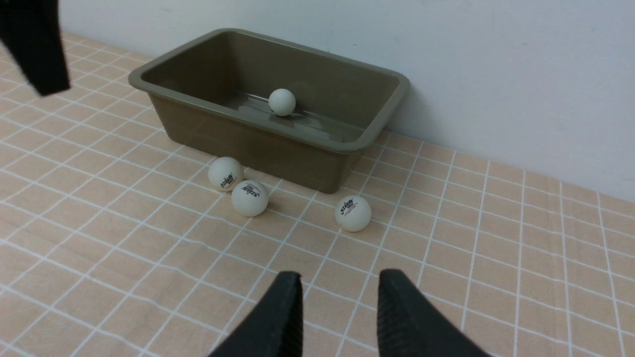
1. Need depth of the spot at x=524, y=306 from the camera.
Roughly 0.443 metres
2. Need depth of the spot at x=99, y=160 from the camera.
Roughly 0.547 metres
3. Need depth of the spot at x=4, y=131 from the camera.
Roughly 0.571 metres
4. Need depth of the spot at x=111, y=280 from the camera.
Roughly 0.414 metres
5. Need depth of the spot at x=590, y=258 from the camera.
Roughly 0.508 metres
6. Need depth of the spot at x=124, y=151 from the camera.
Roughly 0.567 metres
